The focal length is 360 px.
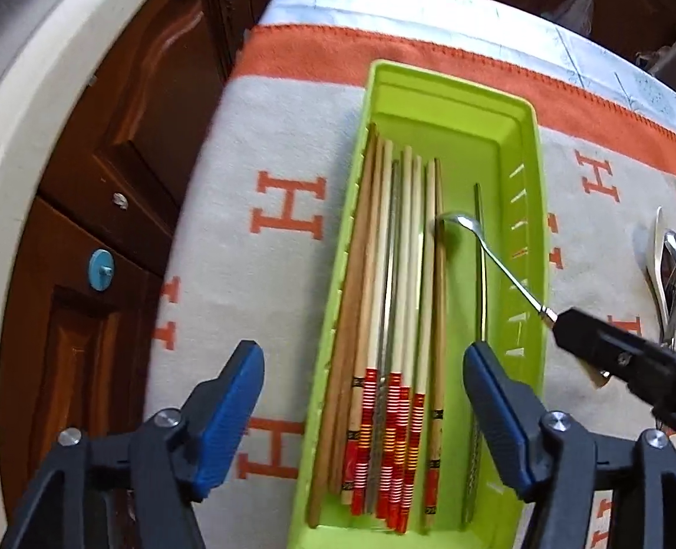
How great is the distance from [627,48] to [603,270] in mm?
1023

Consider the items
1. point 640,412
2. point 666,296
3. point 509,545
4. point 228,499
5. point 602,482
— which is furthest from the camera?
point 666,296

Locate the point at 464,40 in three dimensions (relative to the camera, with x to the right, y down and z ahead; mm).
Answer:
(125, -235, 292)

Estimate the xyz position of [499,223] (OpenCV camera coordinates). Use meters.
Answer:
(0.113, -0.035, 0.235)

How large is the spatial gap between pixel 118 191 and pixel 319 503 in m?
0.31

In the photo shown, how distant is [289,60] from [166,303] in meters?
0.21

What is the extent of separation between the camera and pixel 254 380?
4.28 inches

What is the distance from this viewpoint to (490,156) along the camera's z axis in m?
0.25

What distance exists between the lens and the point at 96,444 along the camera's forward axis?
6.9 centimetres

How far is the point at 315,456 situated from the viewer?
0.609 ft

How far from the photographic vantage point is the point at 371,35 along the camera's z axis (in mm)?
274

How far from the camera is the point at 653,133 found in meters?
0.28

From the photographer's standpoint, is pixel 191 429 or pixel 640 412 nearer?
pixel 191 429

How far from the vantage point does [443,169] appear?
0.795ft

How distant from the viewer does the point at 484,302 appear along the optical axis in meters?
0.22

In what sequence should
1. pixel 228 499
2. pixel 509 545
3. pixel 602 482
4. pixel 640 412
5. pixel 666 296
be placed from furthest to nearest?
pixel 666 296, pixel 640 412, pixel 228 499, pixel 509 545, pixel 602 482

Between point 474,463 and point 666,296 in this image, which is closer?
point 474,463

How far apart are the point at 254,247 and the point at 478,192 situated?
158mm

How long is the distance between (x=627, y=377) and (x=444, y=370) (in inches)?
4.70

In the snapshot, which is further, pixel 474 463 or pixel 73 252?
pixel 73 252

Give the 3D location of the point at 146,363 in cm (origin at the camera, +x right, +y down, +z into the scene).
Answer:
(-23.3, 11.0, 38.7)

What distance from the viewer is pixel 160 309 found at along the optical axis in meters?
0.21

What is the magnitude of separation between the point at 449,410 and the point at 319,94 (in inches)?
9.53
